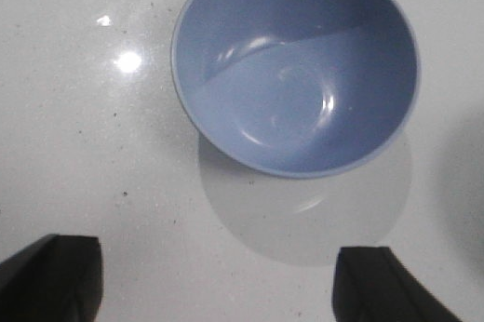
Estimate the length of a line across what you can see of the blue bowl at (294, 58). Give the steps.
Physical size ≈ 13.0 cm
Edge pixels: (173, 71), (417, 71)
Size in pixels = 417 − 173 = 244 px
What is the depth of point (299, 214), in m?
0.279
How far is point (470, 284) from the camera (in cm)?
27.0
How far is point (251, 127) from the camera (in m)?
0.293
